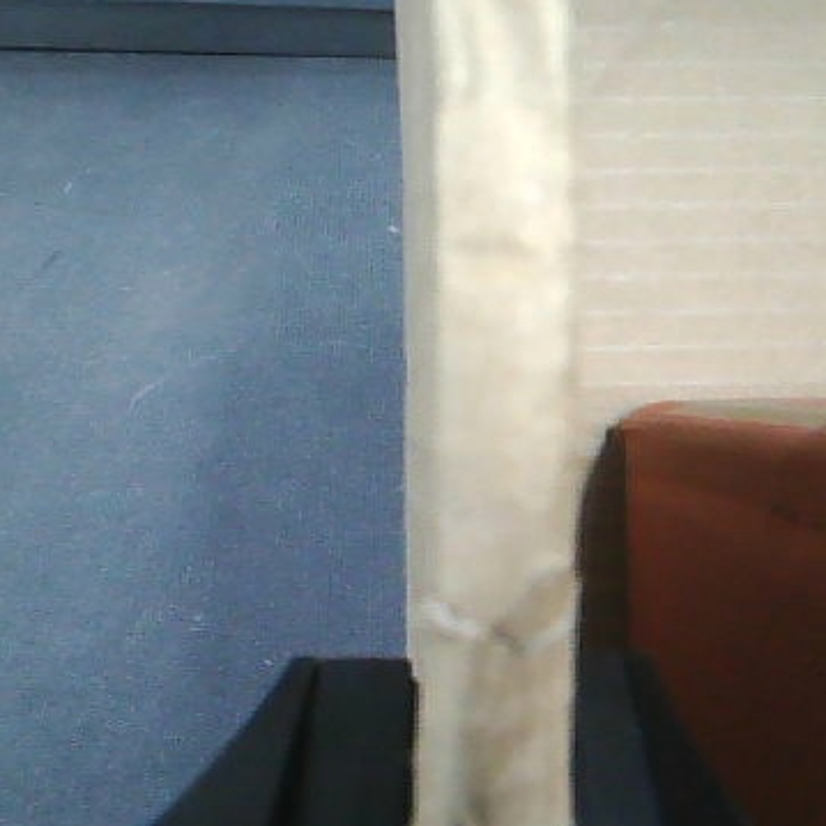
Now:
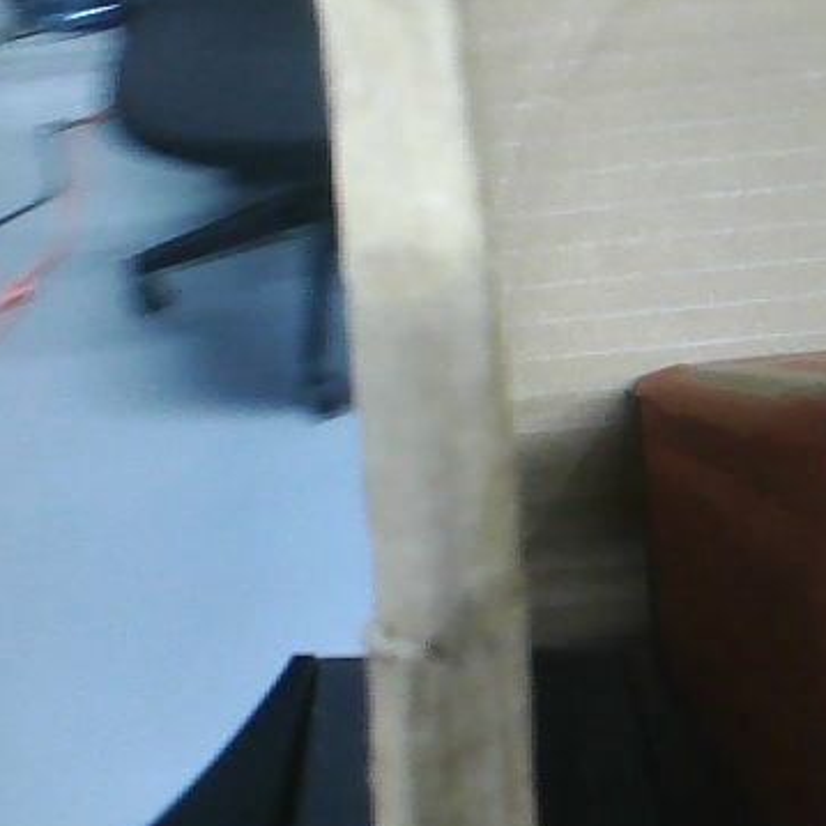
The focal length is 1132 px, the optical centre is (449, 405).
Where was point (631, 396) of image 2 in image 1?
[614, 430]
